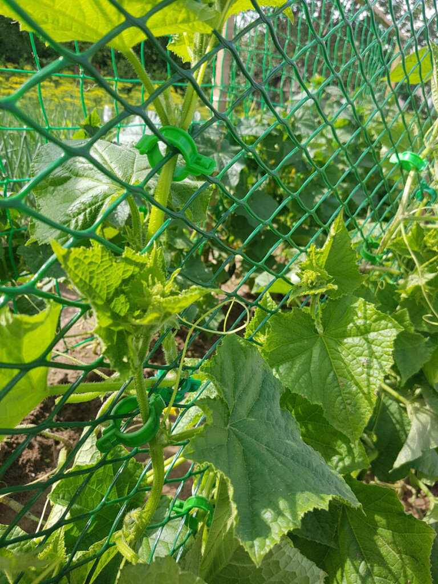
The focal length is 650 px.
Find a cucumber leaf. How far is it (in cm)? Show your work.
Pixel: (259, 449)
Edge pixels: (222, 342), (289, 528)
Size in the image = √((289 - 222)² + (528 - 342)²) = 198 px
Real size ≈ 10.9 cm
Depth = focal length · real size / size in the image = 650 · 10.9 / 198 = 35.8 cm
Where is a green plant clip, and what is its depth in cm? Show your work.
Pixel: (180, 145)
Edge pixels: (142, 137), (214, 169)
Size in the image = √((214 - 142)² + (169 - 137)²) = 79 px
Real size ≈ 3.9 cm
Depth = focal length · real size / size in the image = 650 · 3.9 / 79 = 32.1 cm
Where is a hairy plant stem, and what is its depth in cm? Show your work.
Pixel: (108, 386)
Edge pixels: (50, 391), (175, 380)
Size in the image = √((175 - 50)² + (391 - 380)²) = 125 px
Real size ≈ 6.6 cm
Depth = focal length · real size / size in the image = 650 · 6.6 / 125 = 34.3 cm
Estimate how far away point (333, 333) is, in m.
0.463
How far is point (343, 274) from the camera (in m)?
0.474
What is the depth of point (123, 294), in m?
0.305
